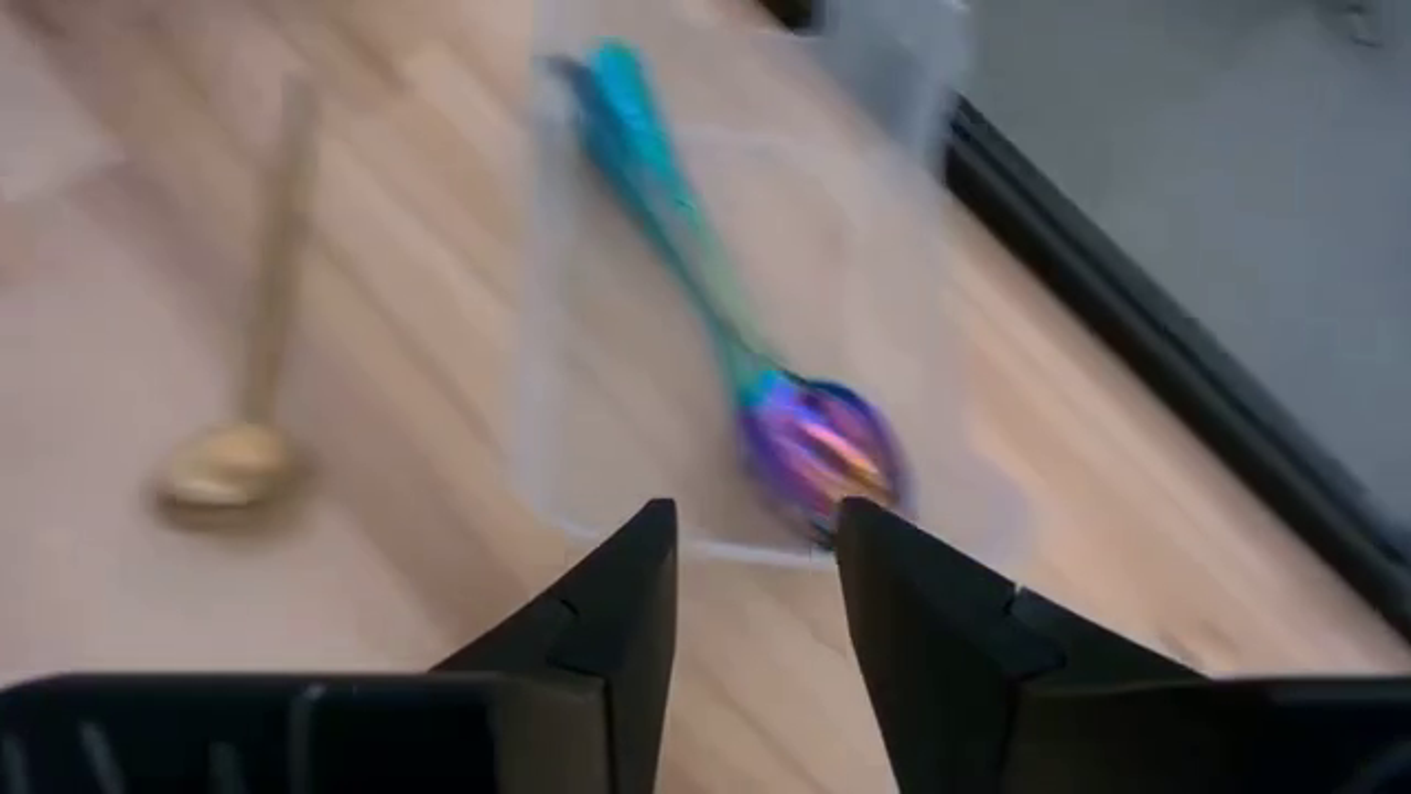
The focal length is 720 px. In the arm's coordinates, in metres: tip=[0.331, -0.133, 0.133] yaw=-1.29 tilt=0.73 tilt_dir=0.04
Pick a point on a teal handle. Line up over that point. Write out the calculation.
Teal handle: pixel (717, 331)
Going straight down, the gripper lands at: (644, 594)
Offset right in the picture ≈ 0.025 m
Offset up in the picture ≈ 0.099 m
Picture right, in the arm's axes = (cos(yaw), sin(yaw)) = (cos(-1.29), sin(-1.29)) = (0.277, -0.961)
Picture up, in the arm's axes = (-sin(yaw), cos(yaw)) = (0.961, 0.277)
Move = offset right × picture right + offset up × picture up = 0.025 × (0.277, -0.961) + 0.099 × (0.961, 0.277) = (0.102, 0.003) m
New position = tip + move = (0.331, -0.133) + (0.102, 0.003) = (0.433, -0.130) m
Length of the move = √(0.102² + 0.003²) = 0.102 m
Already lined up (within 0.02 m)? 0.102 ≥ 0.02, so no
